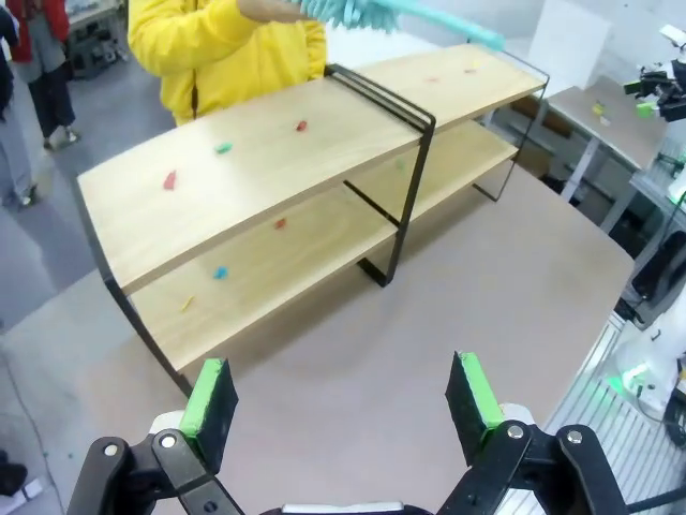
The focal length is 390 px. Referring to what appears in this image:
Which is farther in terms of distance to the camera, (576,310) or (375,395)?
(576,310)

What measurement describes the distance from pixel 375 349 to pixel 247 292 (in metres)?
0.26

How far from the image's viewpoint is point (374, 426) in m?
0.59

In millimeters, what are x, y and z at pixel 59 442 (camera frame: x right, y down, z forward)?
(-1111, 636, 1074)

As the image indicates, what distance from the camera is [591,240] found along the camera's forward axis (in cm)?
89.5

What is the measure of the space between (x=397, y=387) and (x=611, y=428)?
0.58 meters

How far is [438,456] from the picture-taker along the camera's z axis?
564 millimetres

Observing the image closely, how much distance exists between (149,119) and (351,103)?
226.7cm

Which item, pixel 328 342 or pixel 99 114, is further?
pixel 99 114

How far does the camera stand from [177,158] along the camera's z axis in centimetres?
39.9

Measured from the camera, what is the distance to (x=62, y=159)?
1.94 metres

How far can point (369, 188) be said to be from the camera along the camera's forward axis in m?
0.67

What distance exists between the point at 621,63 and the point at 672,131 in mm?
962

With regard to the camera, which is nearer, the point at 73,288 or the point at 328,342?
the point at 328,342

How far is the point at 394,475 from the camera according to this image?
541mm

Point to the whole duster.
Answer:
(369, 14)

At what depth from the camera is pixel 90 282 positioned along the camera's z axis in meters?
1.51

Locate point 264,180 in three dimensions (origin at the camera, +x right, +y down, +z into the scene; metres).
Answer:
(-0.092, -0.100, 0.393)
